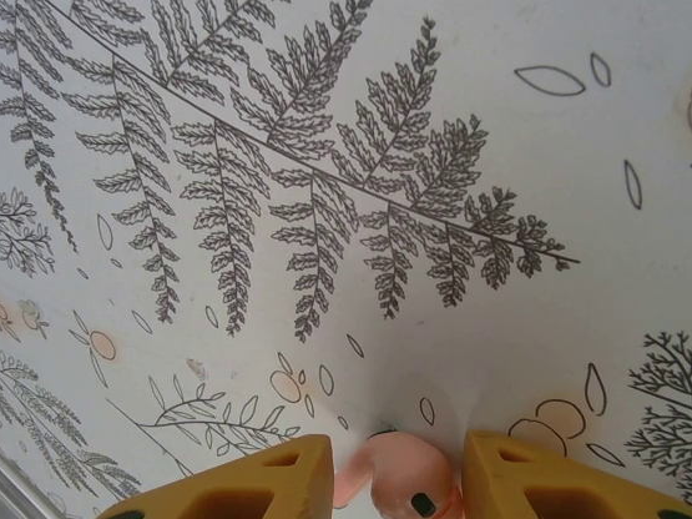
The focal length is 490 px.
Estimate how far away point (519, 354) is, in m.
0.082
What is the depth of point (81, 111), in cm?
10.0
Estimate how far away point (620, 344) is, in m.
0.075
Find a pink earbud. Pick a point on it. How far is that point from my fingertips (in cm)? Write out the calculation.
Where the fingertips would meet: pixel (398, 457), depth ≈ 9.4 cm
Pink earbud: pixel (414, 490), depth ≈ 8.6 cm
Forward = object depth - fingertip depth = 8.6 - 9.4 = -0.8 cm
Right of the fingertips ≈ 0.3 cm
Down from the fingertips ≈ 0.3 cm
Straight-line distance = sqrt(forward^2 + right^2 + down^2) = sqrt((-0.8)^2 + 0.3^2 + 0.3^2) = 0.9 cm
